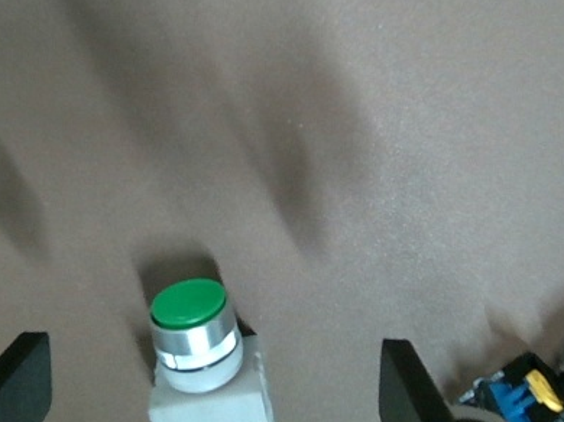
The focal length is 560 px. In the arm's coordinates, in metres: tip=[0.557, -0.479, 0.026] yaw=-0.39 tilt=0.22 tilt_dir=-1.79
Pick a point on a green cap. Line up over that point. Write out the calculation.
Green cap: at (188, 304)
Going straight down, the gripper lands at: (217, 356)
Gap right in the image ≈ -0.008 m
Gap up in the image ≈ 0.013 m
Image right, in the arm's axes = (cos(yaw), sin(yaw)) = (cos(-0.39), sin(-0.39)) = (0.925, -0.380)
Image up, in the arm's axes = (-sin(yaw), cos(yaw)) = (0.380, 0.925)
Move = gap right × image right + gap up × image up = -0.008 × (0.925, -0.380) + 0.013 × (0.380, 0.925) = (-0.002, 0.015) m
Target = tip + move = (0.557, -0.479) + (-0.002, 0.015) = (0.555, -0.464) m
Distance to move = √((-0.002)² + 0.015²) = 0.015 m
Lined up before moving (within 0.02 m)? 0.015 < 0.02, so yes
